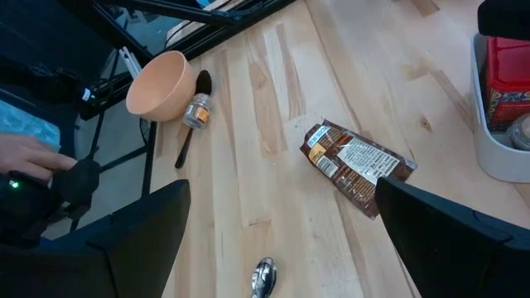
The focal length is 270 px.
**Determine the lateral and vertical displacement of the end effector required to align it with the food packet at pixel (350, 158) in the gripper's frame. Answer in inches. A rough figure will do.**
Move 4 in to the right and 3 in down.

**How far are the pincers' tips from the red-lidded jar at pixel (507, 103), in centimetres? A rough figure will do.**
I estimate 25 cm.

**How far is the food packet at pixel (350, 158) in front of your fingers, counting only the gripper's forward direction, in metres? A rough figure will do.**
About 0.21 m along the axis.

